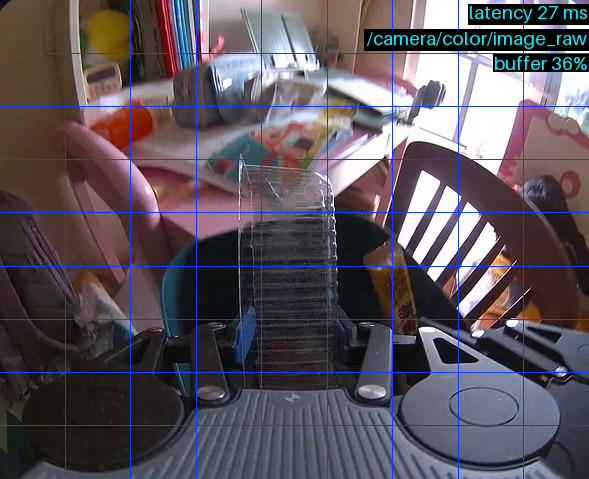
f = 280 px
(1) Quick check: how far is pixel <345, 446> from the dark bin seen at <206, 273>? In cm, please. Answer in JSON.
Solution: {"result_cm": 22.6}
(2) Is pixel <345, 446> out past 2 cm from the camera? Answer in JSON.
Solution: {"result": true}
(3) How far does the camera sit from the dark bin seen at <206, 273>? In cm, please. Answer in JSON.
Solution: {"result_cm": 25.0}
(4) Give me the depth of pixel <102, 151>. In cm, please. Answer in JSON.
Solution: {"result_cm": 24.7}
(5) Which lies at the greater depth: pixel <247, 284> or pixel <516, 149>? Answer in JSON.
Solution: {"result": "pixel <516, 149>"}
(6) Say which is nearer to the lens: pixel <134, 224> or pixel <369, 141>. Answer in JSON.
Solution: {"result": "pixel <134, 224>"}
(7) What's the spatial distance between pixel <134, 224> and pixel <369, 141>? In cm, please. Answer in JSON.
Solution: {"result_cm": 42.9}
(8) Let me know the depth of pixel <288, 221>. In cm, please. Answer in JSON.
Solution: {"result_cm": 13.0}
